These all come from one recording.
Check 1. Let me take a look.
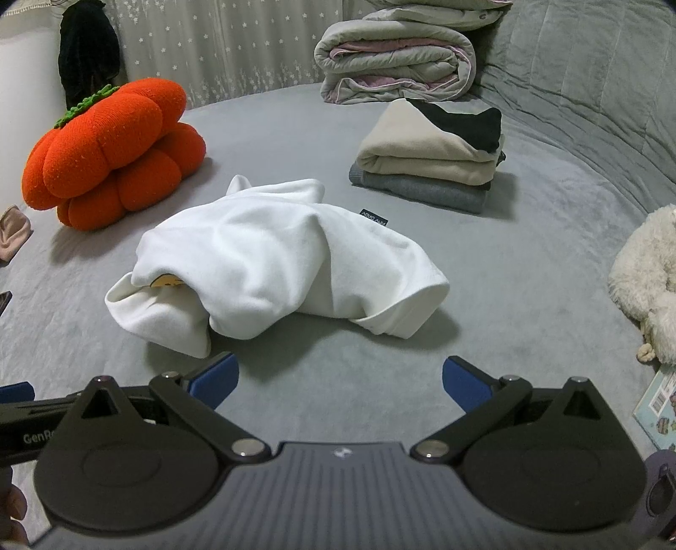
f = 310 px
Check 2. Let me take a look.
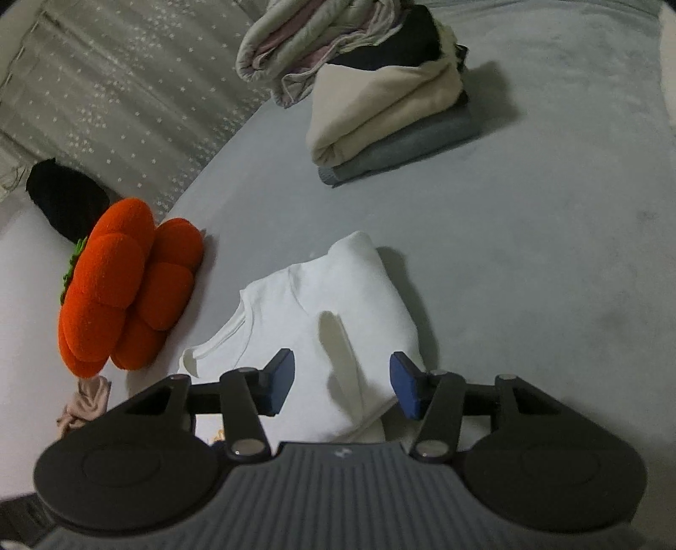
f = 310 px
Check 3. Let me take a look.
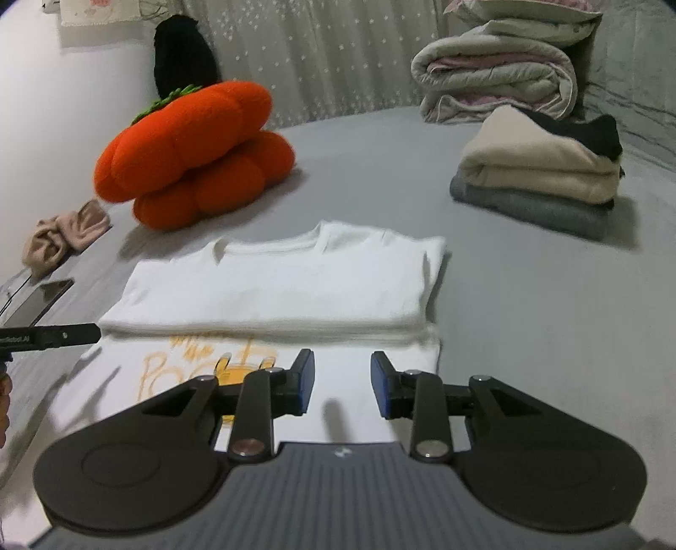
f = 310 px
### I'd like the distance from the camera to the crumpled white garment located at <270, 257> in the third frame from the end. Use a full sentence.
The depth at the crumpled white garment located at <270, 257> in the third frame from the end is 238 millimetres.

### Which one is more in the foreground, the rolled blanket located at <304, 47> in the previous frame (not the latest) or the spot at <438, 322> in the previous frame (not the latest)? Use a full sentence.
Of the rolled blanket located at <304, 47> in the previous frame (not the latest) and the spot at <438, 322> in the previous frame (not the latest), the one in front from the camera's view is the spot at <438, 322> in the previous frame (not the latest).

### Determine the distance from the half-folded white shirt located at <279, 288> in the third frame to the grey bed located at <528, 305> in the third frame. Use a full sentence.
The half-folded white shirt located at <279, 288> in the third frame and the grey bed located at <528, 305> in the third frame are 206 millimetres apart.

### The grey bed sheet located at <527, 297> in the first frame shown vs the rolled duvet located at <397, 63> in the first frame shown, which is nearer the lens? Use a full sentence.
Between the rolled duvet located at <397, 63> in the first frame shown and the grey bed sheet located at <527, 297> in the first frame shown, the nearer to the camera turns out to be the grey bed sheet.

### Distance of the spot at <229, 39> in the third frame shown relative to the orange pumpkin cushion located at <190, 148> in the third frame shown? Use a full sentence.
From the orange pumpkin cushion located at <190, 148> in the third frame shown to the spot at <229, 39> in the third frame shown it is 2265 millimetres.

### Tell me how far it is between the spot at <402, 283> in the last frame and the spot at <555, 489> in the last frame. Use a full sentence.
In the real scene, the spot at <402, 283> in the last frame and the spot at <555, 489> in the last frame are separated by 187 millimetres, point to point.

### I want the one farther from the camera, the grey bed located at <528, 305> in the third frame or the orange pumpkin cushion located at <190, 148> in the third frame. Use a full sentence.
Ranking the grey bed located at <528, 305> in the third frame and the orange pumpkin cushion located at <190, 148> in the third frame by depth, the farther comes out as the orange pumpkin cushion.

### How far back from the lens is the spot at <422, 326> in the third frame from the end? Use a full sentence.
The spot at <422, 326> in the third frame from the end has a depth from the camera of 261 millimetres.

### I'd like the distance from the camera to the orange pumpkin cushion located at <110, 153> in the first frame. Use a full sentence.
The orange pumpkin cushion located at <110, 153> in the first frame lies at roughly 365 millimetres from the camera.

